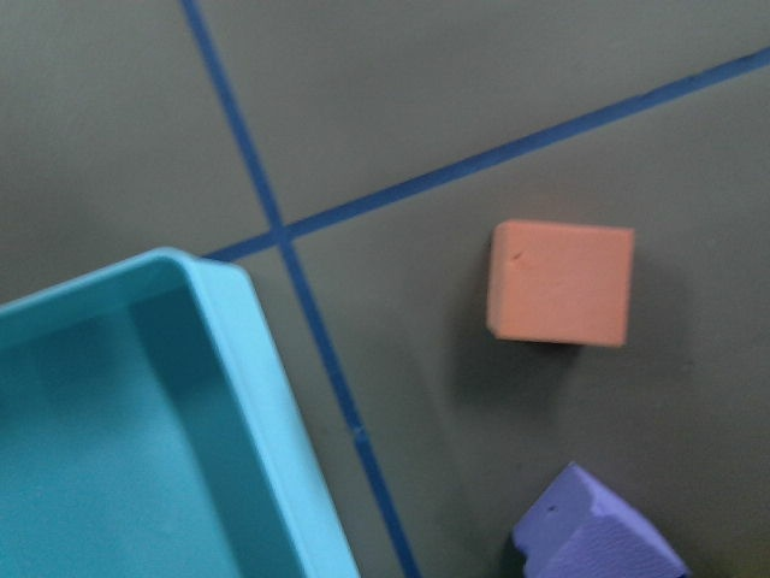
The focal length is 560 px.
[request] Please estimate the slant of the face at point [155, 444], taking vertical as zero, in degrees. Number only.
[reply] 90
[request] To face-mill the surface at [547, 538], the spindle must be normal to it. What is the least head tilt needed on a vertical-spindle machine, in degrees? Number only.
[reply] 89
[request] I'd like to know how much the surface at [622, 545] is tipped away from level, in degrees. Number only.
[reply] 4
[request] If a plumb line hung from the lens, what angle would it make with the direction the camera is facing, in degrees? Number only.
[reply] 6
